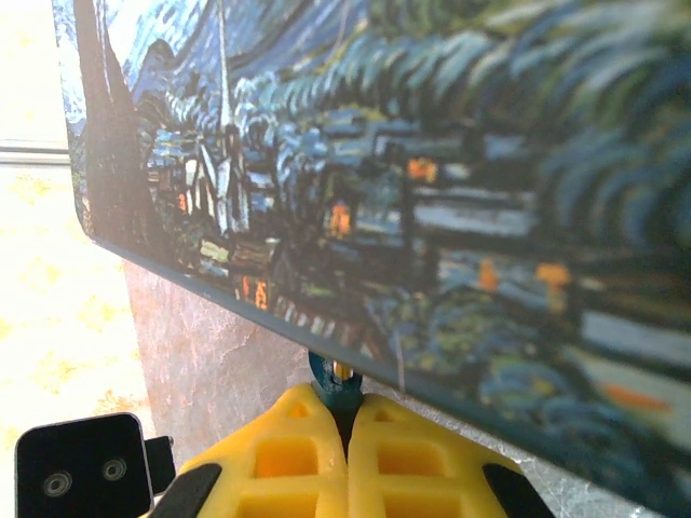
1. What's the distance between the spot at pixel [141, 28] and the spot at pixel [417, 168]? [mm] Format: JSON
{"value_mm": 67}
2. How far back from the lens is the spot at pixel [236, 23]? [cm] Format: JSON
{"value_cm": 6}
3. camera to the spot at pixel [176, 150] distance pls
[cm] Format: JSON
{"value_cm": 8}
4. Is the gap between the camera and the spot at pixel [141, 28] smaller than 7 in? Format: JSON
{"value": true}
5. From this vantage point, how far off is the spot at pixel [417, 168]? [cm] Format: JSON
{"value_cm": 5}
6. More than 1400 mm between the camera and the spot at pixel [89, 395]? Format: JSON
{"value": false}
